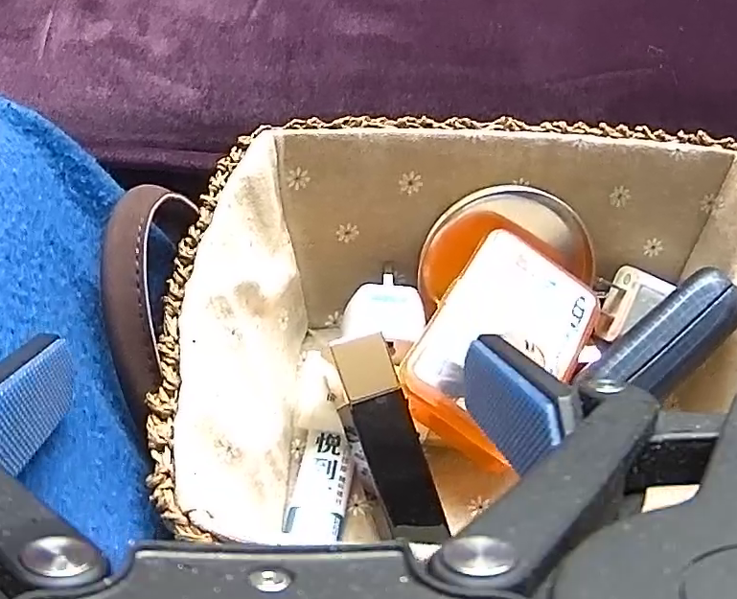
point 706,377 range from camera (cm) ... 28
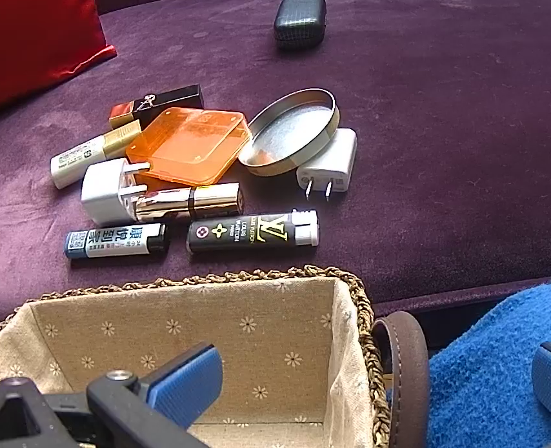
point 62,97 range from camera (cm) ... 45
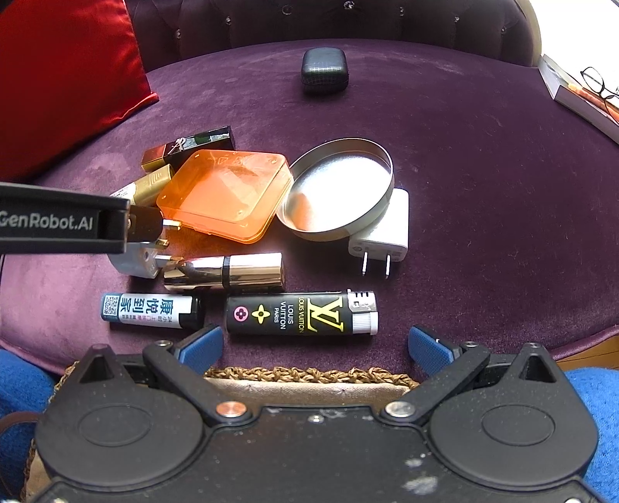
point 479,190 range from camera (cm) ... 18
